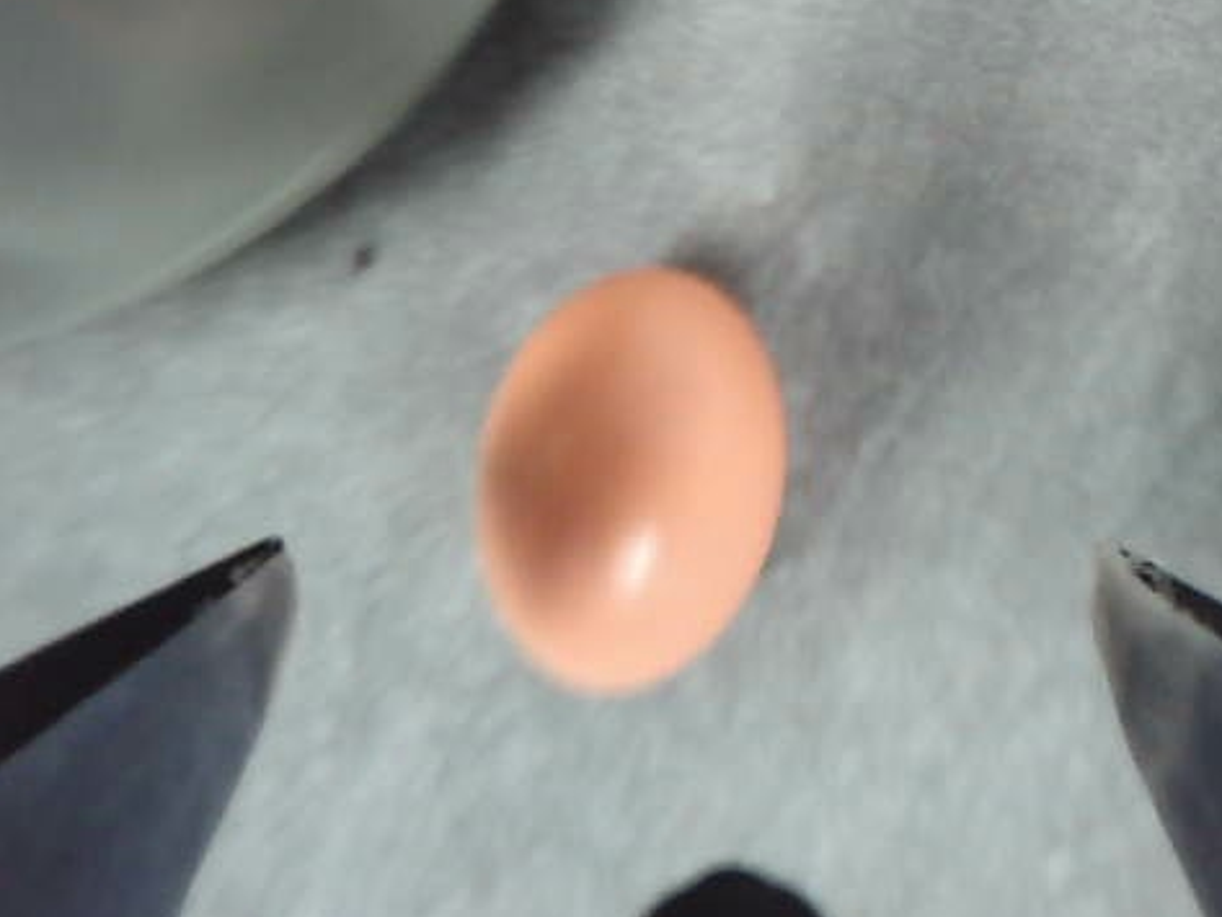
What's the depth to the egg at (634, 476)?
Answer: 15.5 centimetres.
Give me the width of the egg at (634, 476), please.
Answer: 4.3 centimetres.
